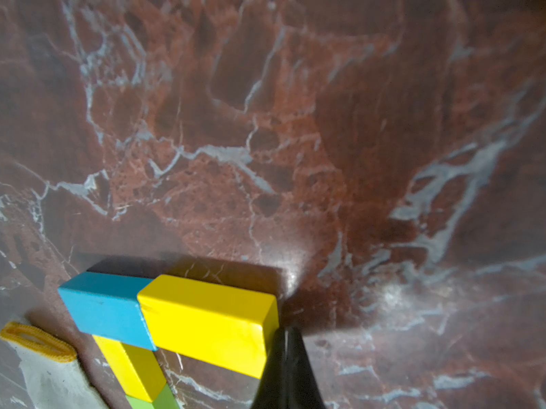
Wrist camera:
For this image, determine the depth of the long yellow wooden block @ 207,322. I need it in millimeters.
92 mm

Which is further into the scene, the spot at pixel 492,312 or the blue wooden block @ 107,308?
the blue wooden block @ 107,308

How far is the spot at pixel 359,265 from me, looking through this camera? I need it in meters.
0.077 m

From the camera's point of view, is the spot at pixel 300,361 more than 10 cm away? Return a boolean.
false

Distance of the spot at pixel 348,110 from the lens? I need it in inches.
2.4 in

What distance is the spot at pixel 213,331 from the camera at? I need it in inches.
3.7 in

